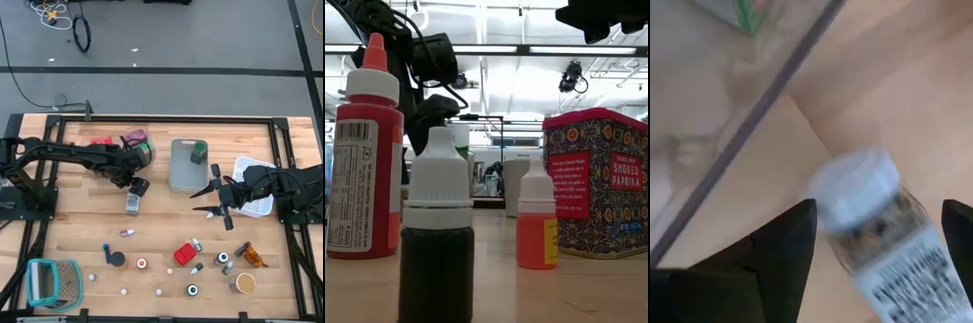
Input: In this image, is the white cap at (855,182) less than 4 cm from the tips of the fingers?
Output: Yes
